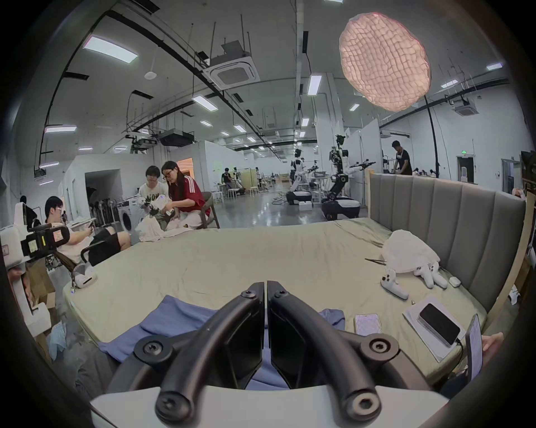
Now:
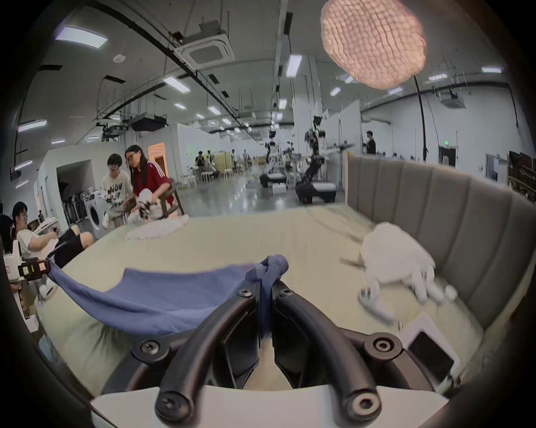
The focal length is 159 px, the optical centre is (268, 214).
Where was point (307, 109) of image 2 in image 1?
[329, 126]
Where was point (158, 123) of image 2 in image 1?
[186, 139]
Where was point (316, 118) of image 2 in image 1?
[339, 137]
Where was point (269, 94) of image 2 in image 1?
[292, 112]
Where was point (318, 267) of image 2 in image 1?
[349, 263]
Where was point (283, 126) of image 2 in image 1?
[306, 144]
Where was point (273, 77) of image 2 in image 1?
[294, 95]
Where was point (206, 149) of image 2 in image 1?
[232, 166]
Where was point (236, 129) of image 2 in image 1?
[260, 147]
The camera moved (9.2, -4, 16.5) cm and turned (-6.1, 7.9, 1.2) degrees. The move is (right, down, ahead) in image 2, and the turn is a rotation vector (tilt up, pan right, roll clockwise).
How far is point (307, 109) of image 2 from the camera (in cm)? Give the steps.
In image 1: (329, 126)
Lens distortion: too large to triangulate
Depth by eye: about 493.0 cm
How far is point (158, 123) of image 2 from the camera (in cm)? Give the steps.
In image 1: (186, 139)
Lens distortion: too large to triangulate
Depth by eye: about 513.1 cm
